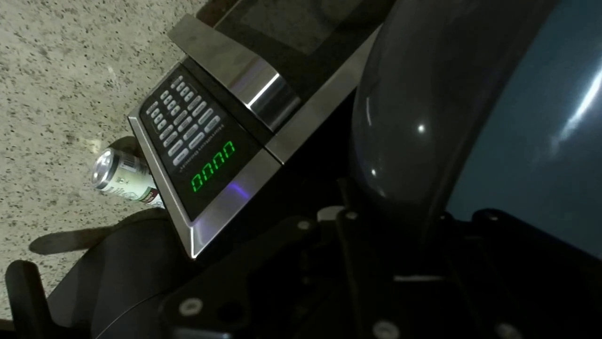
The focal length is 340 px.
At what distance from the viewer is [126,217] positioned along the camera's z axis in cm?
49.8

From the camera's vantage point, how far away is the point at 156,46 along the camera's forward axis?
1.350 feet

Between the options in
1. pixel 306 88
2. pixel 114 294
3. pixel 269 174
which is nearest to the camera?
pixel 269 174

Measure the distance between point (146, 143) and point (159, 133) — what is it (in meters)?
0.023

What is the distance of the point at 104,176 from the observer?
1.322ft

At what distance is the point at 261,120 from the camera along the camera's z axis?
239 millimetres

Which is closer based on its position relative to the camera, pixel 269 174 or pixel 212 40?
pixel 269 174

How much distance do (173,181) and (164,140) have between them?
59 mm

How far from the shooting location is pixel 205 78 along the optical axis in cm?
33.7

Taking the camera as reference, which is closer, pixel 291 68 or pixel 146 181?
pixel 291 68

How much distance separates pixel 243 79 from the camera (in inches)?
9.28

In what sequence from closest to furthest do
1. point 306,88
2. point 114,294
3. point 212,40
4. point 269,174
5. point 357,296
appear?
point 357,296 → point 269,174 → point 306,88 → point 212,40 → point 114,294

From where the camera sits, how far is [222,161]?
259mm

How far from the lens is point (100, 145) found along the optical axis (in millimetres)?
432

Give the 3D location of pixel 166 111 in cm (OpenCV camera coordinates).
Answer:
(-13.7, -5.9, 34.5)

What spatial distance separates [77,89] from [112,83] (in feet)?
0.119

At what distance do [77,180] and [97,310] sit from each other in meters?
0.161

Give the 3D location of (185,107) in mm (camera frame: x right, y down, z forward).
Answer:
(-113, -60, 331)

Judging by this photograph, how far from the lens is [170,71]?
395 mm

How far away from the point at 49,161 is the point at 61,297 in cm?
17.8

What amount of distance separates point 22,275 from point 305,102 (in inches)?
15.67

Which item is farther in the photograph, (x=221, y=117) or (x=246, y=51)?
(x=221, y=117)

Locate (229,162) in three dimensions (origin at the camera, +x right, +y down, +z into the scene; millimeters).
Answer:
(-55, -6, 255)
